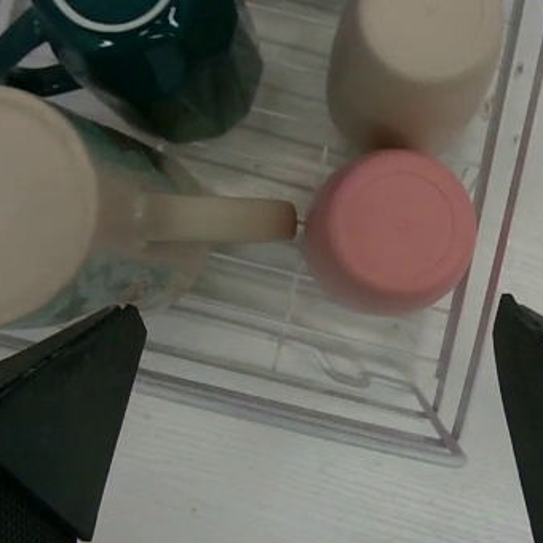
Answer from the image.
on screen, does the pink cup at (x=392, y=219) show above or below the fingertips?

In the picture, the pink cup at (x=392, y=219) is above the fingertips.

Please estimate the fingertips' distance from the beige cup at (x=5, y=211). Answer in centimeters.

I estimate 10.1 cm.

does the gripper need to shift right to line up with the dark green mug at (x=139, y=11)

No.

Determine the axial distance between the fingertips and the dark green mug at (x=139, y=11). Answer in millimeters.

Approximately 120 mm.

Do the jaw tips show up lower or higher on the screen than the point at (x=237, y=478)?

The jaw tips are higher in the picture.

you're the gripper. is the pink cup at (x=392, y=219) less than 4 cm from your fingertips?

No.

